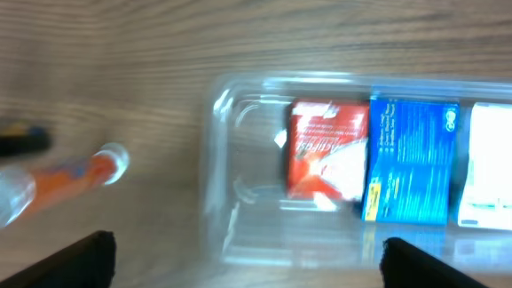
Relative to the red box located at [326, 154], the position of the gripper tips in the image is lower.
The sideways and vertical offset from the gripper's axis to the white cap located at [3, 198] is 13.8cm left and 2.6cm down.
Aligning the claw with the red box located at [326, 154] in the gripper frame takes 7.0cm right and 4.9cm down.
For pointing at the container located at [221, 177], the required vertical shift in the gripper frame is down.
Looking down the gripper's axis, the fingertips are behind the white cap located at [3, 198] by 6.1cm.
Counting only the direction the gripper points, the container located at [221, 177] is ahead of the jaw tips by 18.1cm.
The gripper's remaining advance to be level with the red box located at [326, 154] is 15.9cm.
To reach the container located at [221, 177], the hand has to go left.
